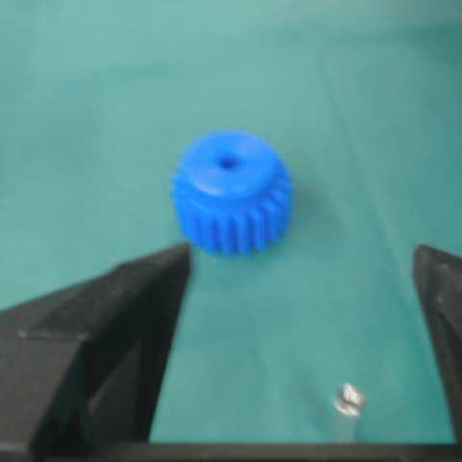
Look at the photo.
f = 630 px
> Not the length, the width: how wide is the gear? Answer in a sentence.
It's about 6.6 centimetres across.
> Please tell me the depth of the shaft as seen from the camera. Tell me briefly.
About 25.8 centimetres from the camera.
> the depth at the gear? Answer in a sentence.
Its depth is about 32.0 centimetres.
